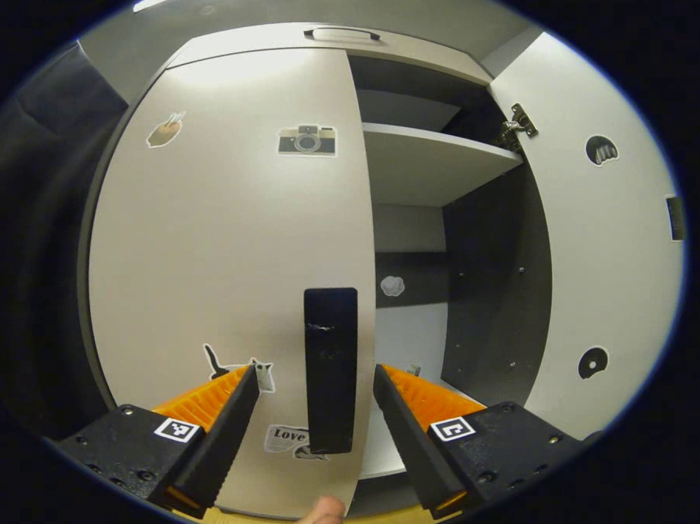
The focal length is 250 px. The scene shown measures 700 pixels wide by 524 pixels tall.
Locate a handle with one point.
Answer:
(342, 34)

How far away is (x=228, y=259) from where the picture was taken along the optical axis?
0.15 m

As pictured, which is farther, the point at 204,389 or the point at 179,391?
the point at 179,391

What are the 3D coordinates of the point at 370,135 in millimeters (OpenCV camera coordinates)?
(24, -141, 214)

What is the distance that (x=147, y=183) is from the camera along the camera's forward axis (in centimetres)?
14.0

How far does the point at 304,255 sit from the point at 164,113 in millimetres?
220

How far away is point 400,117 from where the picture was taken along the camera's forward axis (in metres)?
0.37

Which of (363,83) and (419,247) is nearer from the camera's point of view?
(363,83)

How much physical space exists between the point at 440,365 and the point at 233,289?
1.696ft

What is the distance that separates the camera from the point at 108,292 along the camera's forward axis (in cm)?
12.6

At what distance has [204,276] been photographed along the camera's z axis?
0.14m

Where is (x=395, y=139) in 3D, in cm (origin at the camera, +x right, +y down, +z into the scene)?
(5.1, -14.2, 22.3)

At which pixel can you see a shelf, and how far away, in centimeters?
(432, 159), 26.9 centimeters

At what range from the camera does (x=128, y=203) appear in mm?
136

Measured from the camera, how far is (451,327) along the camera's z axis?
473 millimetres

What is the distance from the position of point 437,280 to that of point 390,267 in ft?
0.36

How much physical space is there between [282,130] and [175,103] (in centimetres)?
13.5

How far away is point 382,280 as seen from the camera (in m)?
0.47

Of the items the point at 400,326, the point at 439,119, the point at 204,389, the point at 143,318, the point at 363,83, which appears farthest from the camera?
the point at 400,326
